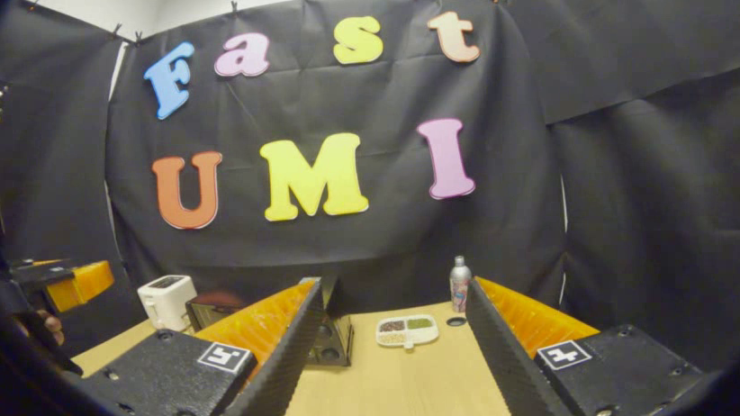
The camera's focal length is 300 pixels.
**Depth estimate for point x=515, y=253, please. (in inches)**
36.9 in.

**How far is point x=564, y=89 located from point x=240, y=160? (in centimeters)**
117.1 cm.

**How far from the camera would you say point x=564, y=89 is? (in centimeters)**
75.6 cm.

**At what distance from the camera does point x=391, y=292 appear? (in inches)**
37.8 in.

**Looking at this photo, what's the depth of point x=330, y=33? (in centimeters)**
91.5 cm.

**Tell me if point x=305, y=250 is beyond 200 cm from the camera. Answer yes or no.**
No.

